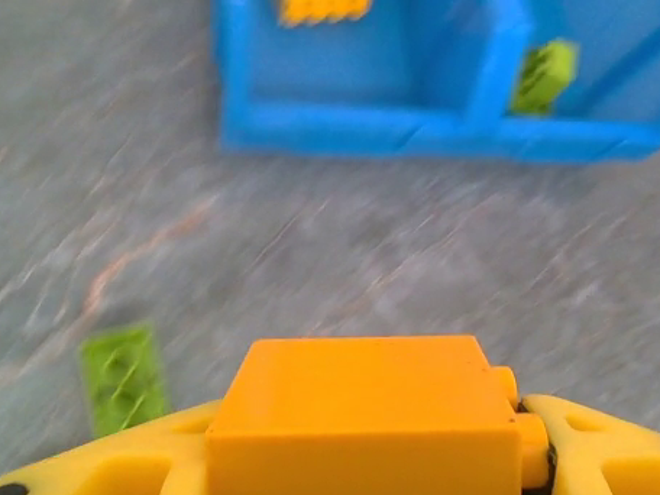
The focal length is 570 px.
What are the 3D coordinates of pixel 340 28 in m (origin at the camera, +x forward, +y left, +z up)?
(0.403, -0.008, 0.158)

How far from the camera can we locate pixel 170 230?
0.336 m

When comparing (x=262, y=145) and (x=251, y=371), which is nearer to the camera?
(x=251, y=371)

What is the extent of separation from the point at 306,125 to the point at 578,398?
0.802ft

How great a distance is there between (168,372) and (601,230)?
31.2 centimetres

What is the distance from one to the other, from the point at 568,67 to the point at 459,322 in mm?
198

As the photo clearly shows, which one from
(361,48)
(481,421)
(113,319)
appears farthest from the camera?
(361,48)

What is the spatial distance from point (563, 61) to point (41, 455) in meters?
0.395

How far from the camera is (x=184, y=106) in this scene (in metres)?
0.362

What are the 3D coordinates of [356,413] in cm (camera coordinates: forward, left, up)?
(7.3, -0.3, -2.1)

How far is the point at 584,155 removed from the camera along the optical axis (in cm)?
38.6

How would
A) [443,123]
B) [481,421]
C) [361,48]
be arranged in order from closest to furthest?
[481,421]
[443,123]
[361,48]

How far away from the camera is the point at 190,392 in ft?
1.022

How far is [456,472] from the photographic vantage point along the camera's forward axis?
6.9 centimetres

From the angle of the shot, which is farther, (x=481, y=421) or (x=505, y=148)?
(x=505, y=148)

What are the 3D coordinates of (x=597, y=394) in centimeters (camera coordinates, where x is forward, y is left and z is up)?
(36.5, -17.5, -9.6)

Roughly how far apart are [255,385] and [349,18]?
0.378m

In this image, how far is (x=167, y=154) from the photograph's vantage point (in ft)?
1.149

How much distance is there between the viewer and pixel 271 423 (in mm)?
71

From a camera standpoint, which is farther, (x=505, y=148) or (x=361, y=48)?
(x=361, y=48)

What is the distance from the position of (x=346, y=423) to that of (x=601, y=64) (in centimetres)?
44.2

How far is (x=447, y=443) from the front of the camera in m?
0.068

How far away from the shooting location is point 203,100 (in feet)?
1.203
